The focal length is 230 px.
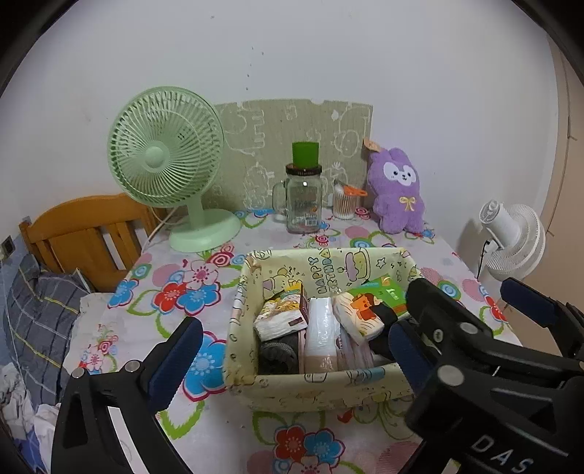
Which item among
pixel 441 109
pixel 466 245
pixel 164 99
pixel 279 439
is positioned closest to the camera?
pixel 279 439

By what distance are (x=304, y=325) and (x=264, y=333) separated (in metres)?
0.04

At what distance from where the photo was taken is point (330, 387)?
135 mm

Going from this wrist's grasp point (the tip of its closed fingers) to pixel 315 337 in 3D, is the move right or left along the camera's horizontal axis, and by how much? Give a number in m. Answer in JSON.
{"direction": "right", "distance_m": 0.021}

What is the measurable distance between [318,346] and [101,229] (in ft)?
2.54

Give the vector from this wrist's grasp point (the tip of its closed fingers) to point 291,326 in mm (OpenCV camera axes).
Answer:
(-3, 33, 75)

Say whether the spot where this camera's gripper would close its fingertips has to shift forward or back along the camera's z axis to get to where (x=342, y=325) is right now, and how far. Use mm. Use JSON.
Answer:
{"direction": "forward", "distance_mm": 80}

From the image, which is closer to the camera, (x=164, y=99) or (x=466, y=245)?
(x=164, y=99)

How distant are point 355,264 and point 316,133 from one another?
1.236 ft

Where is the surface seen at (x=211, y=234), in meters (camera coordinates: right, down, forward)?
(-0.172, -0.043, 0.445)

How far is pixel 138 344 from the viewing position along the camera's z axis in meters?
0.24

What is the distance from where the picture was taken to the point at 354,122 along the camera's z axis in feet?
1.54

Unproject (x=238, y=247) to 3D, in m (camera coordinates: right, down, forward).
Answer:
(-0.111, -0.015, 0.438)

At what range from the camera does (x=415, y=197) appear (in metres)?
0.46

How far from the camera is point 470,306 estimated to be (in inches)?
11.36

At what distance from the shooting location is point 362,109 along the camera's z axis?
1.468 ft

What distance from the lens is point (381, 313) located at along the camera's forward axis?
0.632 ft

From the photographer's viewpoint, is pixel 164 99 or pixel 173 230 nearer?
pixel 164 99

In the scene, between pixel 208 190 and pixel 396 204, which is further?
pixel 208 190

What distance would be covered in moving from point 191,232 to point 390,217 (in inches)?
17.23

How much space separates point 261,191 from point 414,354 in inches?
21.36

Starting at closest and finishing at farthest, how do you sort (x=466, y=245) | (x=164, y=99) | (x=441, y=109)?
(x=164, y=99)
(x=441, y=109)
(x=466, y=245)

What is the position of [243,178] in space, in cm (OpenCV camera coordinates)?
(-13.0, -19.3, 53.7)

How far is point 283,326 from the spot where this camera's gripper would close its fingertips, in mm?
82

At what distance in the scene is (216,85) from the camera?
1.269 feet

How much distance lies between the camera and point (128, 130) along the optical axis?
0.24 metres

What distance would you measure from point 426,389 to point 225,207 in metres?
0.60
